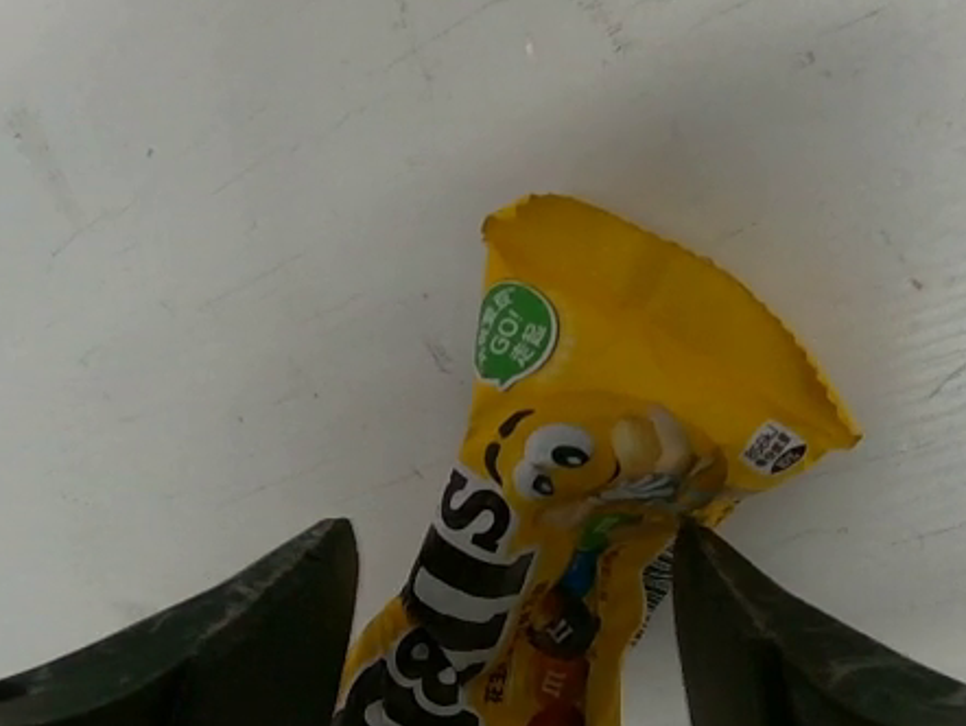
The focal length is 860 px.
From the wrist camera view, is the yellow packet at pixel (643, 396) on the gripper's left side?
Nope.

